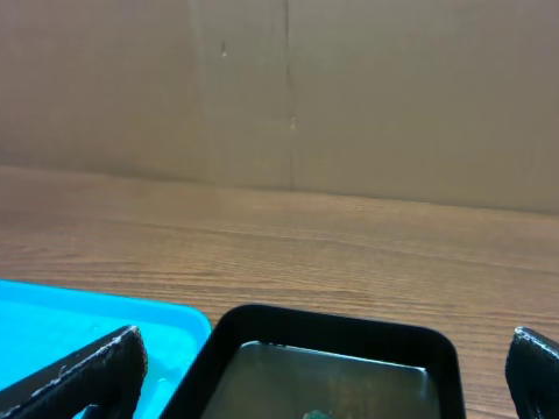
The black tray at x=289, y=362 left of the gripper?
(A) Yes
(B) No
A

how far forward along the tool axis is the black tray relative to the finger tips
(A) 26.5 centimetres
(B) 9.8 centimetres
(C) 6.0 centimetres
(D) 16.1 centimetres
D

In the gripper frame, how far must I translate up or down so I'm aligned with the black tray?
(A) down: 17.8 centimetres
(B) up: 17.8 centimetres
A

